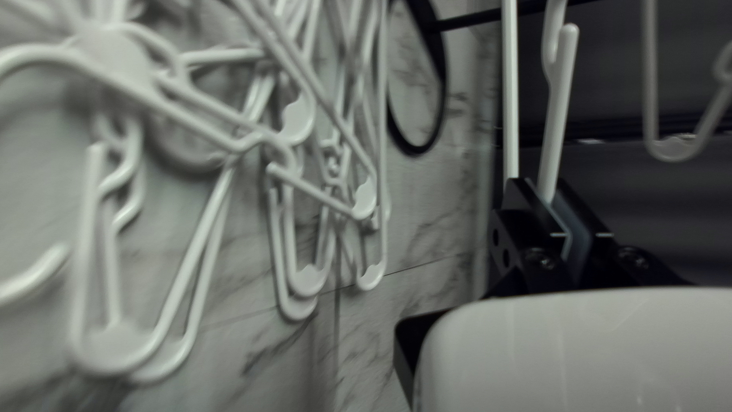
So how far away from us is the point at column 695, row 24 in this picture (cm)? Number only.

65.1

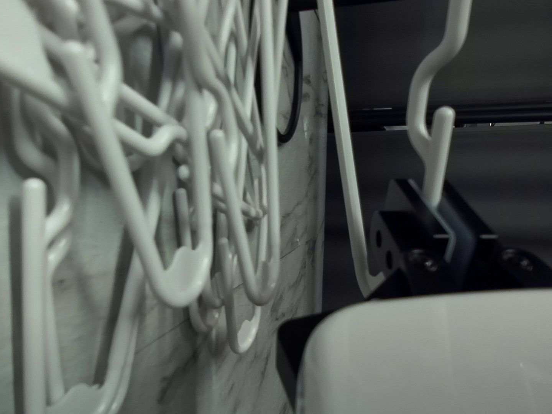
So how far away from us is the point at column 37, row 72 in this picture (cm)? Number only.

8.7

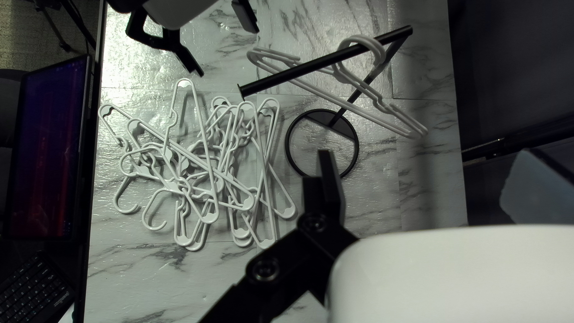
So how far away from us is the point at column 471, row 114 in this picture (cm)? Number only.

85.3

